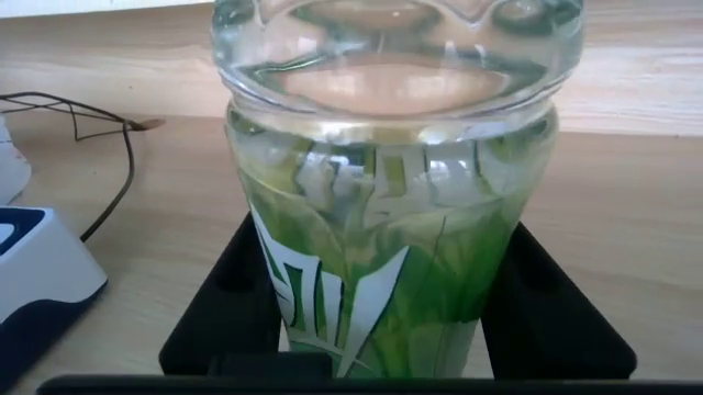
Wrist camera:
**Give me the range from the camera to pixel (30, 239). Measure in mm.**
204 millimeters

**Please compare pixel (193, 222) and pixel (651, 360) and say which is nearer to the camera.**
Pixel (651, 360)

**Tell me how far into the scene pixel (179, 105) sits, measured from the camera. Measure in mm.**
526 millimeters

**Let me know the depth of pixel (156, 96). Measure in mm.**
530 millimeters

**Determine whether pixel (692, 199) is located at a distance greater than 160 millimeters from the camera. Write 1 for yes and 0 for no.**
1

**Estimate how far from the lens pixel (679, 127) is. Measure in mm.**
333 millimeters

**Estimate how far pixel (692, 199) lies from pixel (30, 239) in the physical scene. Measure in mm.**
472 millimeters

